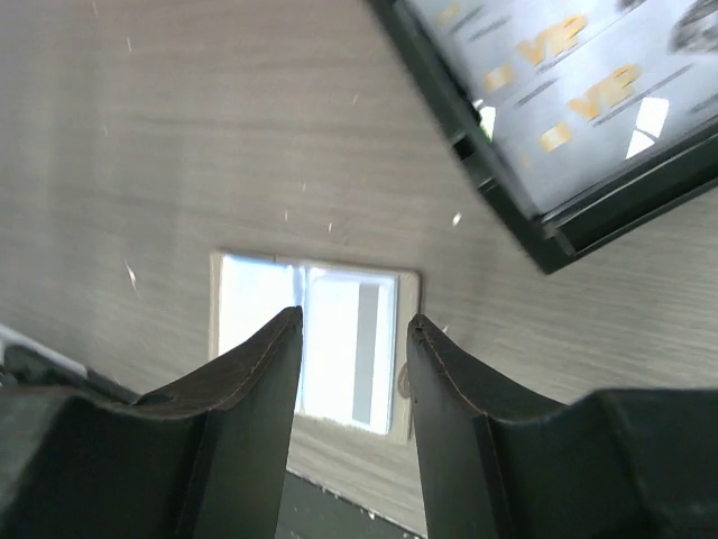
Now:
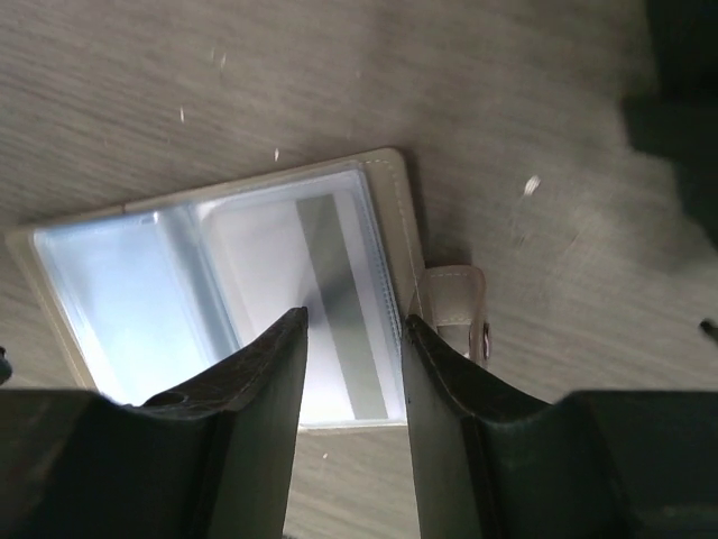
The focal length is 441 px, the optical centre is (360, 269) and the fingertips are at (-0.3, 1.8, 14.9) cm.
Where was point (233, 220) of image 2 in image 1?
[326, 283]
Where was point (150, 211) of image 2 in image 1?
[287, 264]
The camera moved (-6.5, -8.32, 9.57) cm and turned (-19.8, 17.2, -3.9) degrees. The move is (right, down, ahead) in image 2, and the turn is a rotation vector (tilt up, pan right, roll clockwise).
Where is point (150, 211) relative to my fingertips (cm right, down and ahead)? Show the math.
In image 1: (287, 264)
Lens distortion: small
Corrected for the turn = (287, 264) rotated by (19.8, -17.2, 3.9) degrees = (133, 83)
Disparity in y = 83 - 211 = -128 px
Pixels from centre = 83 - 269 = -186 px
Depth = (focal length * move down - pixels from centre * move ahead) / disparity = (441 * (-8.32) - (-186) * 9.57) / (-128) = (-3669.12 - (-1780.02)) / (-128) = -1889.1 / (-128) = 14.8 cm
Right of the camera = (x - centre x) * depth / focal length = (150 - 360) * 14.8 / 441 = -7.0 cm
Down from the camera = (y - centre y) * depth / focal length = (211 - 269) * 14.8 / 441 = -1.9 cm
Offset = (right, down, depth) - fingertips = (-7.0, -1.9, 14.8) - (-0.3, 1.8, 14.9) = (-6.7, -3.7, -0.1) cm
Between the fingers? no
